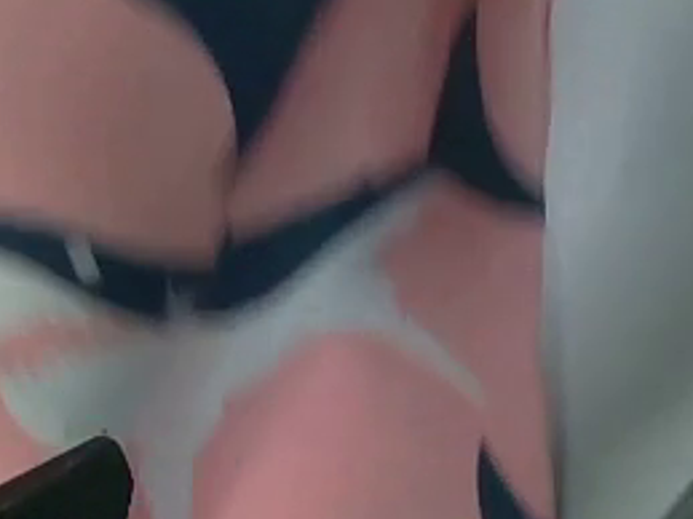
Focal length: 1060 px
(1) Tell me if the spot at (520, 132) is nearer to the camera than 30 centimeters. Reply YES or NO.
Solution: YES
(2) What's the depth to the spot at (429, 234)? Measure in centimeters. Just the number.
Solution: 22.2
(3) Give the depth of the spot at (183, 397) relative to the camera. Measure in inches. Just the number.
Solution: 9.1
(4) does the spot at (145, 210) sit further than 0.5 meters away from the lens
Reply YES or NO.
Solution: NO
